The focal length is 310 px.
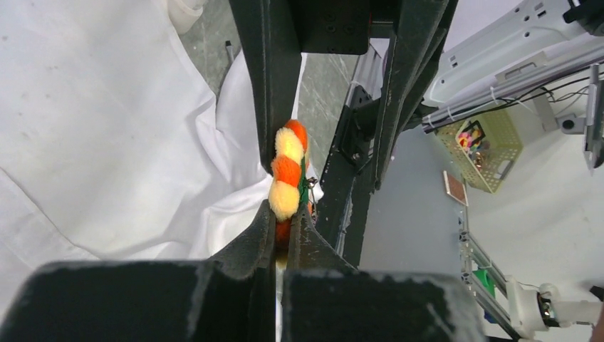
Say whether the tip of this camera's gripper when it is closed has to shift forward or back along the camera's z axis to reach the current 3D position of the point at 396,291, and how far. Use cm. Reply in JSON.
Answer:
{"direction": "back", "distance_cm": 11.7}

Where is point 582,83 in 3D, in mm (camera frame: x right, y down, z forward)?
(632, -201, 681)

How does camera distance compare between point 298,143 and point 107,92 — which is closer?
point 298,143

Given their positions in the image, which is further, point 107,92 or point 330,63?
point 330,63

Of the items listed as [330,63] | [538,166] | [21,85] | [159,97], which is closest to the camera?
[21,85]

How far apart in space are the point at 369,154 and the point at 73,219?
46.5 cm

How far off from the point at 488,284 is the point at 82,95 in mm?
971

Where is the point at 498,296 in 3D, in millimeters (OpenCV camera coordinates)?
(579, 361, 892)

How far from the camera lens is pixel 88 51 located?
28.6cm

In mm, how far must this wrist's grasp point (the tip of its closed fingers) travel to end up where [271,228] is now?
45

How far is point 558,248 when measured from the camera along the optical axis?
61.00 inches

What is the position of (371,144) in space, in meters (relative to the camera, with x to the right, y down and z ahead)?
(0.137, -0.054, 0.599)

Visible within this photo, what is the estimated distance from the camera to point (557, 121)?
0.784 metres

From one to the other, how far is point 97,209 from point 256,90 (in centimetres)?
20.8

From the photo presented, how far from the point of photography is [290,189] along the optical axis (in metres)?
0.122

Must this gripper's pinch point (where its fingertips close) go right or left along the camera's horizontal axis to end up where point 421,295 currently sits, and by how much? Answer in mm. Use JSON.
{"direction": "right", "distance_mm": 19}

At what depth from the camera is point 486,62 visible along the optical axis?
16.36 inches

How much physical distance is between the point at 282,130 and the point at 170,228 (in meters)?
0.205

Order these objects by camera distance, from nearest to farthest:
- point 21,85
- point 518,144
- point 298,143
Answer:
point 298,143
point 21,85
point 518,144

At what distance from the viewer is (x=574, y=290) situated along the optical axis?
180.8 cm

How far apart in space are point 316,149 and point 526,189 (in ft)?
4.134

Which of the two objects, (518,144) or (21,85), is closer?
(21,85)

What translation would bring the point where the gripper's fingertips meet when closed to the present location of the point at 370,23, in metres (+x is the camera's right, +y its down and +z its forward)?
(0.041, -0.093, 0.006)

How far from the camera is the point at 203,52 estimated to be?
389mm

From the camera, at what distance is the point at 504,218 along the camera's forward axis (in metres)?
1.510

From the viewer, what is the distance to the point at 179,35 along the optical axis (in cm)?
37.0

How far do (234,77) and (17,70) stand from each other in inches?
8.30
